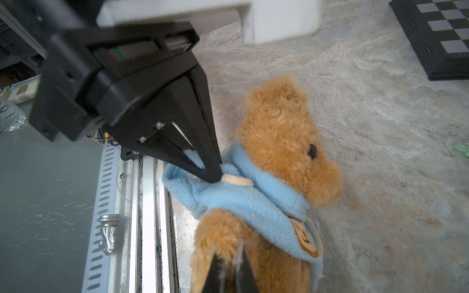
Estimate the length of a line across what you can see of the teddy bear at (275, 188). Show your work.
Real size ≈ 13.3 cm
Edges: (190, 210), (341, 172)
Apparent size = √((341 − 190)² + (210 − 172)²) = 156 px
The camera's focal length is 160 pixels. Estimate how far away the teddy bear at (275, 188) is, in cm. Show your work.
Depth = focal length × real size ÷ apparent size = 160 × 13.3 ÷ 156 = 13.6 cm
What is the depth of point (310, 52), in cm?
36.4
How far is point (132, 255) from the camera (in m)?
0.242
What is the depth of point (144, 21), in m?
0.068
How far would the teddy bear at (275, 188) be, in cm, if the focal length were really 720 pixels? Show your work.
Depth = focal length × real size ÷ apparent size = 720 × 13.3 ÷ 156 = 61.4 cm
